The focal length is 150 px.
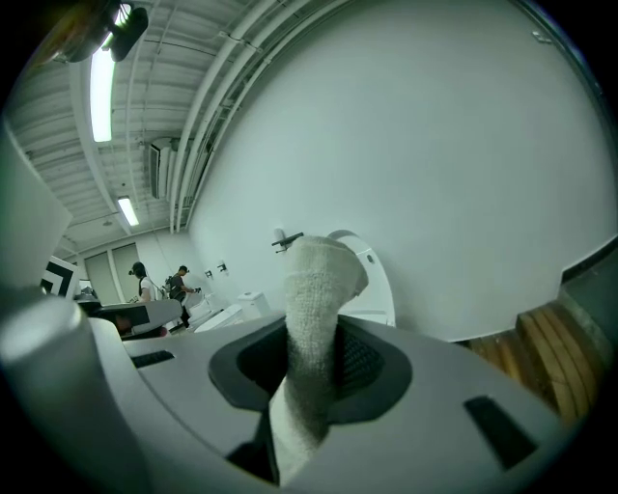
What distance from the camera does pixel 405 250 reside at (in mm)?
698

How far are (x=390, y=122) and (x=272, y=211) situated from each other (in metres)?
1.048

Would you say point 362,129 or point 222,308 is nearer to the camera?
point 362,129

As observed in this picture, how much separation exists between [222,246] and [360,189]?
2.186 m

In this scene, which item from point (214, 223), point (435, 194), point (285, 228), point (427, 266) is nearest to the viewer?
point (435, 194)

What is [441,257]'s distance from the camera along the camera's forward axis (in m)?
0.589

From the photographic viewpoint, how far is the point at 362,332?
72mm

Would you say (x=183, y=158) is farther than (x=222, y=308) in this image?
No

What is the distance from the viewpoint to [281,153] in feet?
3.324

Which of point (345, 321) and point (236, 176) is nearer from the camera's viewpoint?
point (345, 321)

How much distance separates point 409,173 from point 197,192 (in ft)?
10.323

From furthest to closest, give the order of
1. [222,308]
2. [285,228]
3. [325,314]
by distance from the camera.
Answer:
[222,308]
[285,228]
[325,314]

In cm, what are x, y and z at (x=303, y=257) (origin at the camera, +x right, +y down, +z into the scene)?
(-0.5, 0.8, 9.8)

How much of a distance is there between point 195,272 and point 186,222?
4.828 ft

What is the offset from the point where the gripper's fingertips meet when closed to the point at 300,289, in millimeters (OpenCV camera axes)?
(1, -24, -17)

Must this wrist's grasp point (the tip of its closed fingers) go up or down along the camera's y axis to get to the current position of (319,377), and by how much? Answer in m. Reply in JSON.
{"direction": "down", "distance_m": 0.028}

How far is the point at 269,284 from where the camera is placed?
5.098ft

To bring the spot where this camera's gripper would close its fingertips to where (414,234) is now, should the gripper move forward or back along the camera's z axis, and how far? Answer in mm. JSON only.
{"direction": "forward", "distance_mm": 545}

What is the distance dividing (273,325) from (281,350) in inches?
0.70

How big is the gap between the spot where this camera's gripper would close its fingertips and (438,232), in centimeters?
79.4

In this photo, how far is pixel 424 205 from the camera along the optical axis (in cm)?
59.0

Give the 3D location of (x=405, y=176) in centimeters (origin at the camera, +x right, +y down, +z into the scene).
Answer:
(46.3, -33.6, 60.7)

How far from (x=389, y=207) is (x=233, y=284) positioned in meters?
2.488

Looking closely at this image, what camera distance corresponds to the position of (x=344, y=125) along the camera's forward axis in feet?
2.294

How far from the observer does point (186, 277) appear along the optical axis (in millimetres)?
3374

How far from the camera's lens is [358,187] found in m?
0.763

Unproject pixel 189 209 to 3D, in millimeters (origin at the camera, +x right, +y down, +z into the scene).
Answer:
(-2861, -826, 2851)
